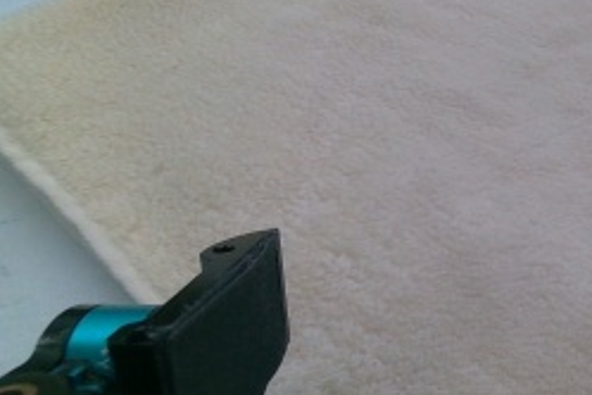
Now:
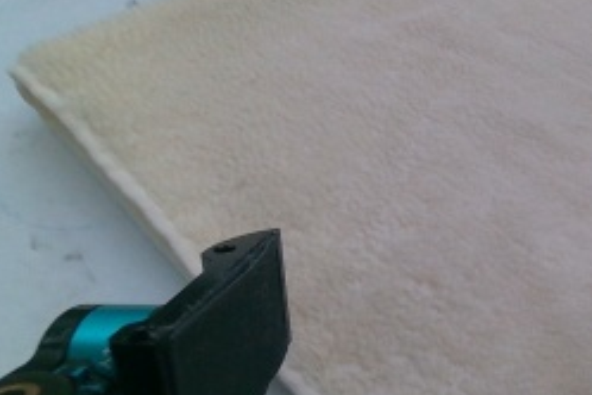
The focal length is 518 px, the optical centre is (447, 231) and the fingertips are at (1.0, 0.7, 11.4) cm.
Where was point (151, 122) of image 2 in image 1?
[64, 112]
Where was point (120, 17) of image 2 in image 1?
[31, 9]
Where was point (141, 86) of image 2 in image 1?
[53, 77]
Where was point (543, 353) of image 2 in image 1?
[464, 316]
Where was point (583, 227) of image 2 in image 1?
[508, 190]
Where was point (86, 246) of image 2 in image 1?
[0, 241]
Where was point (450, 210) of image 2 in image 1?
[372, 181]
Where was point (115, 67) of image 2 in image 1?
[24, 59]
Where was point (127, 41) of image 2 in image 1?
[38, 32]
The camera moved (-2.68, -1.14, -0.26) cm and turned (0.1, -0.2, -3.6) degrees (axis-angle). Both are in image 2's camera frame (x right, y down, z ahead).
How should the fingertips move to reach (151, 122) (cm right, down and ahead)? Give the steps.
Match in image 1: (64, 112)
Lens distortion: small
With the camera's turn undone = (64, 112) rotated by (-0.1, 0.2, 3.6) degrees = (75, 90)
Parallax in x = 75 - 151 = -76 px
Pixels from centre = 75 - 447 = -372 px
Depth = (focal length * move right - pixels from centre * move ahead) / parallax = (518 * (-2.68) - (-372) * (-0.26)) / (-76) = (-1388.24 - 96.72) / (-76) = -1484.96 / (-76) = 19.5 cm
Right of the camera = (x - centre x) * depth / focal length = (151 - 447) * 19.5 / 518 = -11.1 cm
Down from the camera = (y - centre y) * depth / focal length = (122 - 231) * 19.5 / 518 = -4.1 cm
From the fingertips = (right, down, depth) - fingertips = (-11.1, -4.1, 19.5) - (1.0, 0.7, 11.4) = (-12.1, -4.8, 8.1) cm
Is that point where the fingertips would close? no
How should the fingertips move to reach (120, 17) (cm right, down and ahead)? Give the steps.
Match in image 1: (31, 9)
Lens distortion: small
With the camera's turn undone = (31, 9) rotated by (-0.1, 0.2, 3.6) degrees = (49, -15)
Parallax in x = 49 - 120 = -71 px
Pixels from centre = 49 - 447 = -398 px
Depth = (focal length * move right - pixels from centre * move ahead) / parallax = (518 * (-2.68) - (-398) * (-0.26)) / (-71) = (-1388.24 - 103.48) / (-71) = -1491.72 / (-71) = 21.0 cm
Right of the camera = (x - centre x) * depth / focal length = (120 - 447) * 21.0 / 518 = -13.3 cm
Down from the camera = (y - centre y) * depth / focal length = (17 - 231) * 21.0 / 518 = -8.7 cm
From the fingertips = (right, down, depth) - fingertips = (-13.3, -8.7, 21.0) - (1.0, 0.7, 11.4) = (-14.3, -9.4, 9.6) cm
Is that point where the fingertips would close? no
